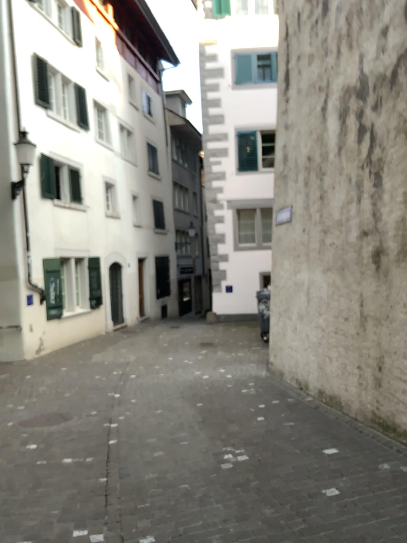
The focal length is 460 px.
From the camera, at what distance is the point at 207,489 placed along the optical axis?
3.36 meters

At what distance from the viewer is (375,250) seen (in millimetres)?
4383

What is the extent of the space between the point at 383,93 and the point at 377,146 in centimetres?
47

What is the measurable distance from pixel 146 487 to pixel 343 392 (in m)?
2.38

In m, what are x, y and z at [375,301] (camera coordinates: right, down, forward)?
(1.65, 0.34, 4.38)

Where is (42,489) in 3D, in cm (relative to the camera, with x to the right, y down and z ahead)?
(-125, 175, 358)

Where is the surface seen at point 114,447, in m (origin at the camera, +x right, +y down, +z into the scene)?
(-0.88, 1.82, 4.58)

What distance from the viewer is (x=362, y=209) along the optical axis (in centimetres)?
451

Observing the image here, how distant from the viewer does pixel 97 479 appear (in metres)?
3.76

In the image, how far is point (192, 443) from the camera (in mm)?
4465

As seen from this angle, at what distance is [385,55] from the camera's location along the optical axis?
4.17 m

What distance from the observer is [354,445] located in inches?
159

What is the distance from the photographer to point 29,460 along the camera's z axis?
14.3ft

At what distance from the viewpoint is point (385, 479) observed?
330 cm

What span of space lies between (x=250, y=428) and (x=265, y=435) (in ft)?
0.89
